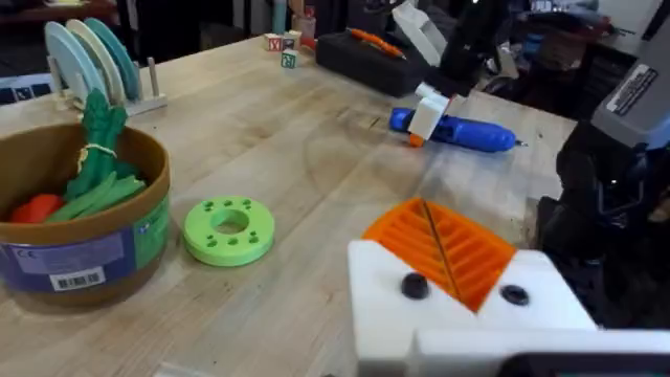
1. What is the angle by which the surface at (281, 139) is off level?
Roughly 0°.
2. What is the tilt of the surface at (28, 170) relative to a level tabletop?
Roughly 83°.
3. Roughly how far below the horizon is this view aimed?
Roughly 35°.
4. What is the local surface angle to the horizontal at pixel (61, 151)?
Roughly 87°.
